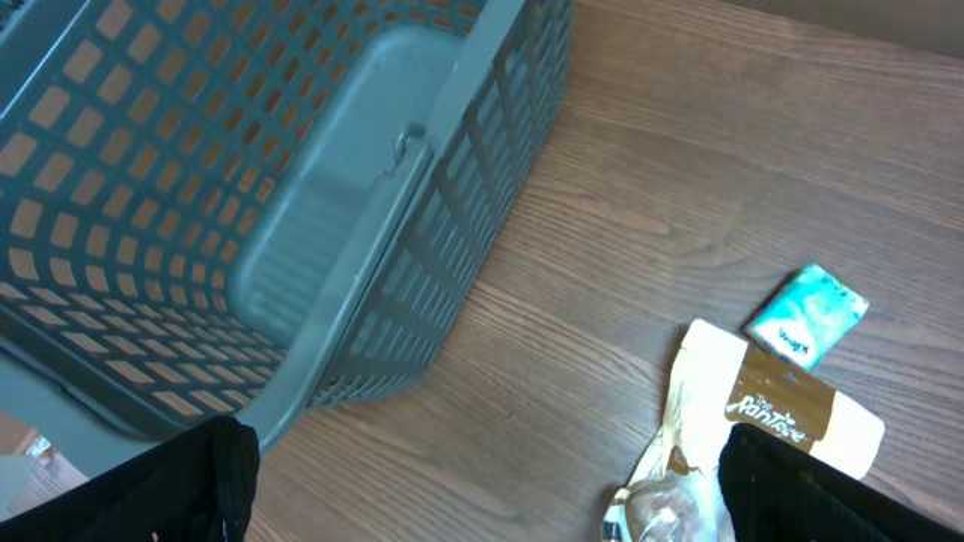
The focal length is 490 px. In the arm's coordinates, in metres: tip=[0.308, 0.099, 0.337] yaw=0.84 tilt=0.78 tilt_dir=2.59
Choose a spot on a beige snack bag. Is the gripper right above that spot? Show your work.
Beige snack bag: pixel (734, 386)
Where the gripper would land: (548, 432)
Error right in the picture ≈ 0.139 m
Error up in the picture ≈ 0.034 m
Picture right, in the arm's axes = (cos(yaw), sin(yaw)) = (cos(0.84), sin(0.84)) = (0.667, 0.745)
Picture up, in the arm's axes = (-sin(yaw), cos(yaw)) = (-0.745, 0.667)
Move = error right × picture right + error up × picture up = 0.139 × (0.667, 0.745) + 0.034 × (-0.745, 0.667) = (0.067, 0.126) m
New position = tip + move = (0.308, 0.099) + (0.067, 0.126) = (0.375, 0.225) m
Length of the move = √(0.067² + 0.126²) = 0.143 m
Lined up (within 0.02 m)? 0.143 ≥ 0.02, so no
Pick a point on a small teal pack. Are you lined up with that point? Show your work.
Small teal pack: pixel (815, 309)
Where the gripper would land: (548, 432)
Error right in the picture ≈ 0.210 m
Error up in the picture ≈ 0.094 m
Picture right, in the arm's axes = (cos(yaw), sin(yaw)) = (cos(0.84), sin(0.84)) = (0.667, 0.745)
Picture up, in the arm's axes = (-sin(yaw), cos(yaw)) = (-0.745, 0.667)
Move = error right × picture right + error up × picture up = 0.210 × (0.667, 0.745) + 0.094 × (-0.745, 0.667) = (0.070, 0.219) m
New position = tip + move = (0.308, 0.099) + (0.070, 0.219) = (0.378, 0.318) m
Length of the move = √(0.070² + 0.219²) = 0.230 m
Lined up (within 0.02 m)? 0.230 ≥ 0.02, so no
